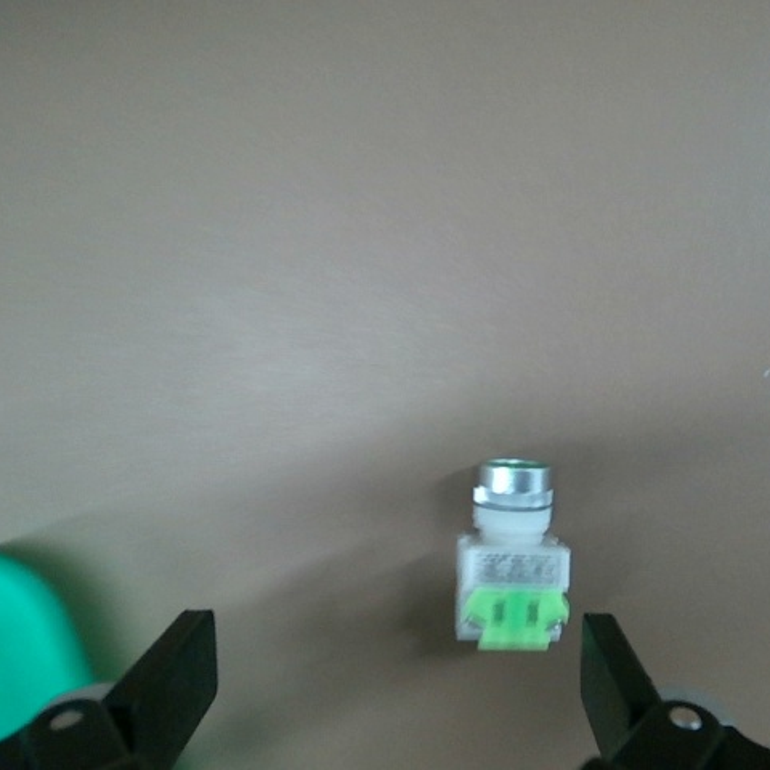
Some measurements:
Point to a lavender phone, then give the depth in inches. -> I don't see any lavender phone in this image.
Say whether the arm needs to shift left or right to align with the whitish-silver green button @ (510, 568). Reply in plain English. -> That's right.
